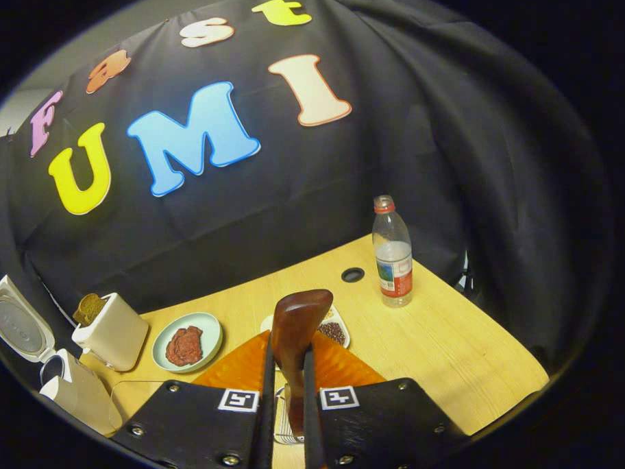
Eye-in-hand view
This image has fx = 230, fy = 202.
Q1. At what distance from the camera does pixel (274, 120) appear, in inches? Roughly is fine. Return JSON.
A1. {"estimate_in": 20}

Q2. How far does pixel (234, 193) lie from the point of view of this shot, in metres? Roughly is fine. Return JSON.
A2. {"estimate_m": 0.56}

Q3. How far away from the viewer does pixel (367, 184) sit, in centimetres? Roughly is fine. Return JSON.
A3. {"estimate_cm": 64}

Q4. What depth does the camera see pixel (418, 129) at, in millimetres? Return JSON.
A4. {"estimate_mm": 526}

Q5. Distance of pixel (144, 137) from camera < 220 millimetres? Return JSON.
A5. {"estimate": false}

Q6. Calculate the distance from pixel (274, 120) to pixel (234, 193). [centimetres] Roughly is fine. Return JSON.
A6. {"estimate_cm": 26}

